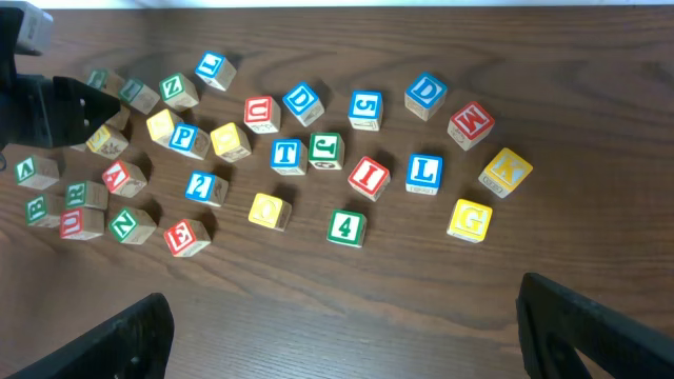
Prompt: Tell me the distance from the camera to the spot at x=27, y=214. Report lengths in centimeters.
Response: 40.4cm

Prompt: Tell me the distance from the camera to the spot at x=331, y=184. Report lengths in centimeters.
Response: 36.5cm

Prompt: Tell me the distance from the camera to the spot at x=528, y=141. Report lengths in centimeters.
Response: 33.4cm

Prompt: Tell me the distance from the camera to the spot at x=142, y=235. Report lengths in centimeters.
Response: 38.5cm

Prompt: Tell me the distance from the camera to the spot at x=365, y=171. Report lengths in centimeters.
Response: 32.9cm

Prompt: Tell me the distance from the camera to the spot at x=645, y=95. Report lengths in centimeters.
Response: 32.2cm

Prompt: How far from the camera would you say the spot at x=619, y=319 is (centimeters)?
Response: 6.7cm

